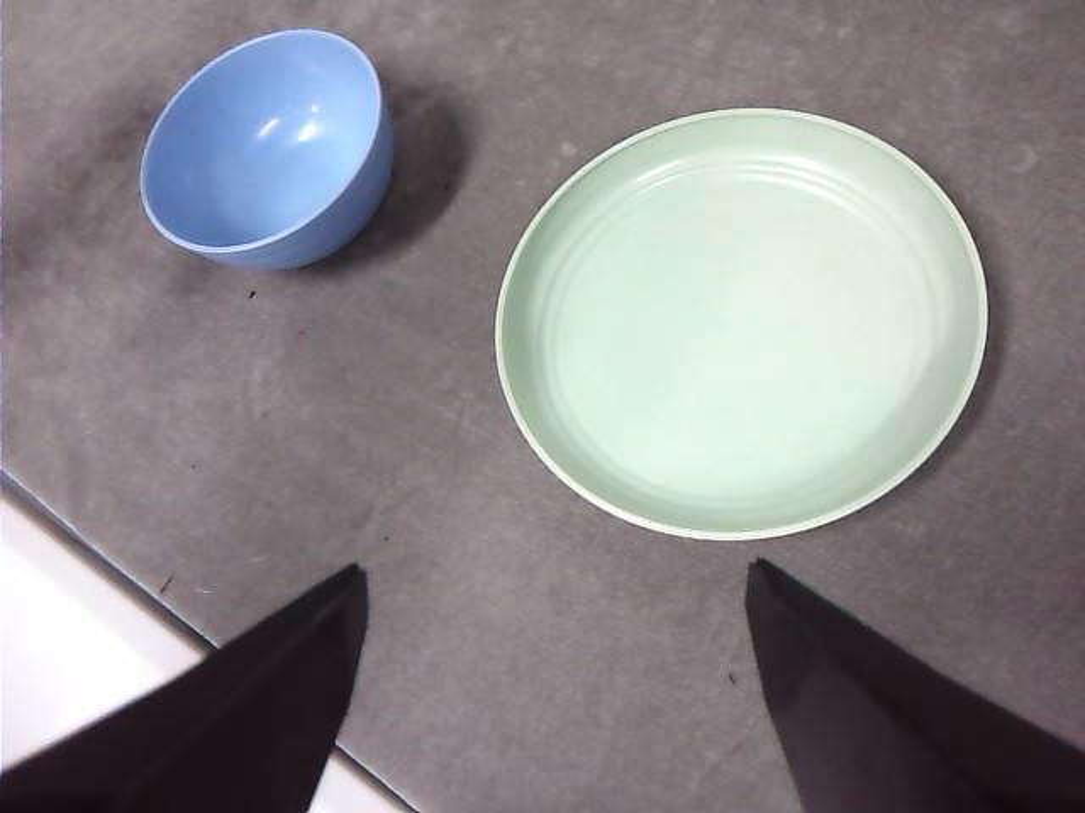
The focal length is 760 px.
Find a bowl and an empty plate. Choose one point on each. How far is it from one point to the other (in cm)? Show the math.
Bowl: at (270, 146), depth: about 45.1 cm
Empty plate: at (741, 317), depth: about 34.6 cm
Difference across the image: about 27.6 cm
Depth difference = 45.1 - 34.6 = 10.5 cm
Total distance = sqrt(difference across the image^2 + depth difference^2) = sqrt(27.6^2 + 10.5^2) = 29.5 cm
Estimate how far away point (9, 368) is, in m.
0.454
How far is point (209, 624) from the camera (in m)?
0.360
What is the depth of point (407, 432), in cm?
37.1
